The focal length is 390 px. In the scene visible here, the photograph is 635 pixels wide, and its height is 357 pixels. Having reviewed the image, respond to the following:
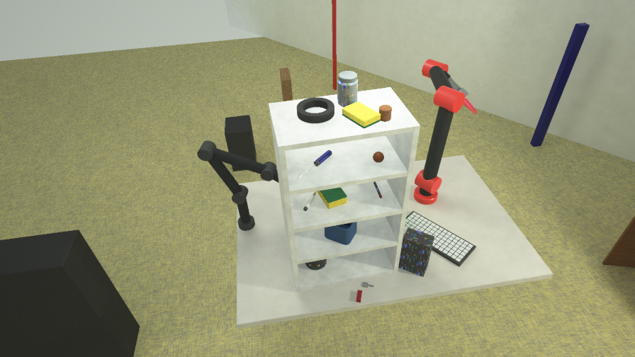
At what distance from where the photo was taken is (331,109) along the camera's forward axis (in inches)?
43.90

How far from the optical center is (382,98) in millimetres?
1204

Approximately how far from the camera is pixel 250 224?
5.516 feet

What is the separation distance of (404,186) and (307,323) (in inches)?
46.67

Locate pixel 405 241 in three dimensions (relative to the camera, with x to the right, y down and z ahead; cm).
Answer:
(31.8, 23.1, 141.2)

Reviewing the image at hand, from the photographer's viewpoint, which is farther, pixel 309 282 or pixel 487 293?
pixel 487 293

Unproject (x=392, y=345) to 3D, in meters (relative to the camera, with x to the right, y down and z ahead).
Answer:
(0.384, 0.849, 1.975)

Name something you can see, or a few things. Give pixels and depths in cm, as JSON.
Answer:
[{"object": "keyboard", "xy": [442, 240], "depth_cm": 159.2}, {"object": "screwdriver", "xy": [320, 160], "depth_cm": 121.0}, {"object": "sponge", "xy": [333, 197], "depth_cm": 129.1}]

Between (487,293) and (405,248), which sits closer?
(405,248)

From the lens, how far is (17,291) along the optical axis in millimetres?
1510

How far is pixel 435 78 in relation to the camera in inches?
65.31

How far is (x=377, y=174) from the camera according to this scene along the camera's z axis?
1.17 meters

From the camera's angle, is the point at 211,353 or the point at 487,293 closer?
the point at 211,353

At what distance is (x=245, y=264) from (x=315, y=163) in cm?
59.4

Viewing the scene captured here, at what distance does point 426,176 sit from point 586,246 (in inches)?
56.95

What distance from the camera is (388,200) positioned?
1317 millimetres

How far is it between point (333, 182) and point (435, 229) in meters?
0.69

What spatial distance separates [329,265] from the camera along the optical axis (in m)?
1.52
